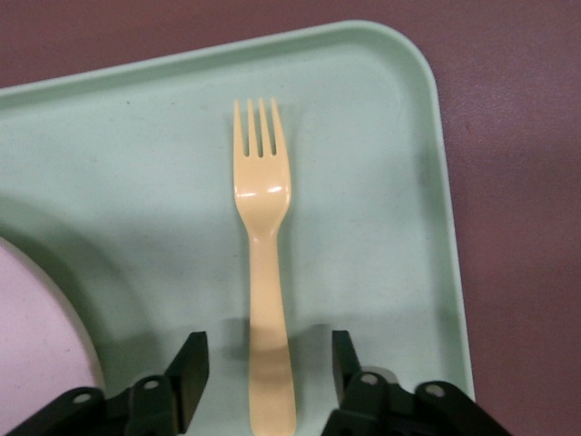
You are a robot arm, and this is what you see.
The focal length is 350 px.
Any fork in view? Answer yes or no.
Answer: Yes
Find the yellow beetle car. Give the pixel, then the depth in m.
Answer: Not visible
